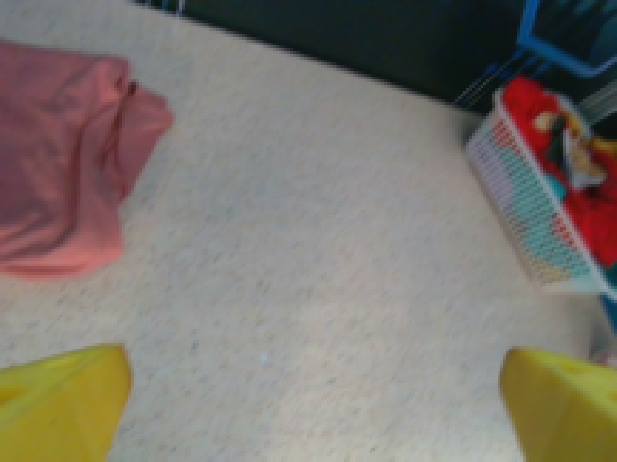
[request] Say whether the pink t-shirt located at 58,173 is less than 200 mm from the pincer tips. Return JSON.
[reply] {"result": false}
